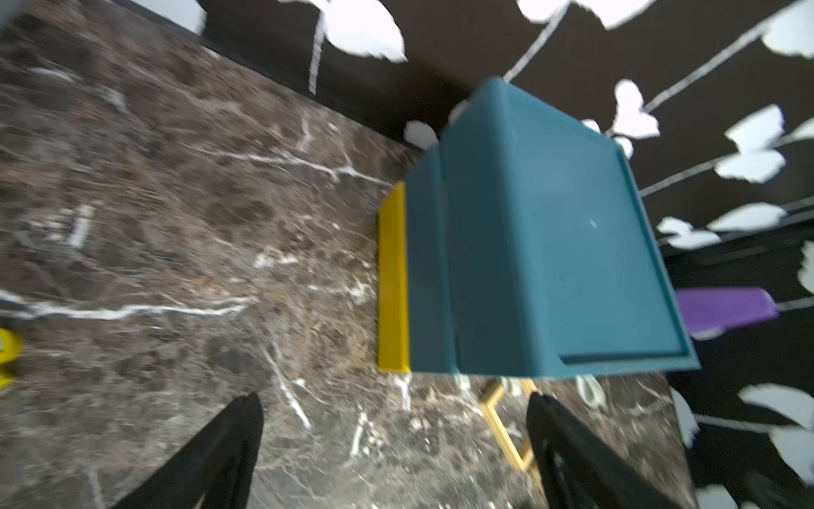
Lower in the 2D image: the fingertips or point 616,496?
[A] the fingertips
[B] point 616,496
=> [B] point 616,496
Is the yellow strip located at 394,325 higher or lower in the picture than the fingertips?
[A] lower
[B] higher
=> [B] higher
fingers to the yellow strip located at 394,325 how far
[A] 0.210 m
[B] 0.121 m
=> [A] 0.210 m
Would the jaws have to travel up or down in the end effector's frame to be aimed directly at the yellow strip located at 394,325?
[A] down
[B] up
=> [A] down
